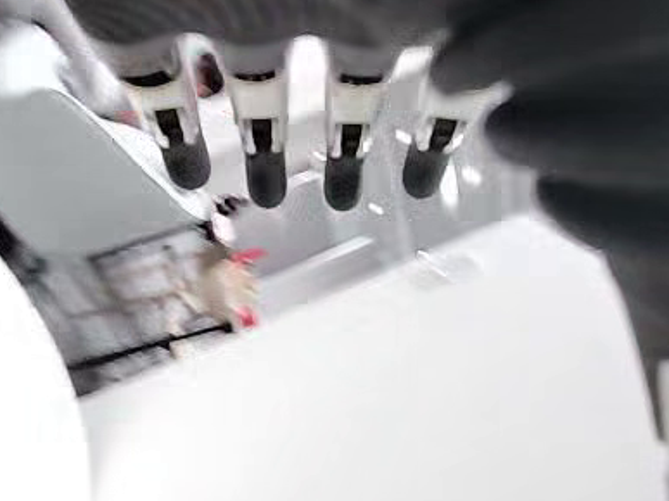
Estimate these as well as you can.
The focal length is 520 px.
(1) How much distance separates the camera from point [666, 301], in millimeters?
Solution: 79 millimeters
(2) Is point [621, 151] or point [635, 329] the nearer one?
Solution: point [621, 151]
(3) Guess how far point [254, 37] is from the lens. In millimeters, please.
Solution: 87 millimeters
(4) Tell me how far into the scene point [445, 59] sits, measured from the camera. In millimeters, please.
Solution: 74 millimeters
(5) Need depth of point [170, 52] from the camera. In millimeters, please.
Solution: 104 millimeters
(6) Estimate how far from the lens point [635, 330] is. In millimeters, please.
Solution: 89 millimeters
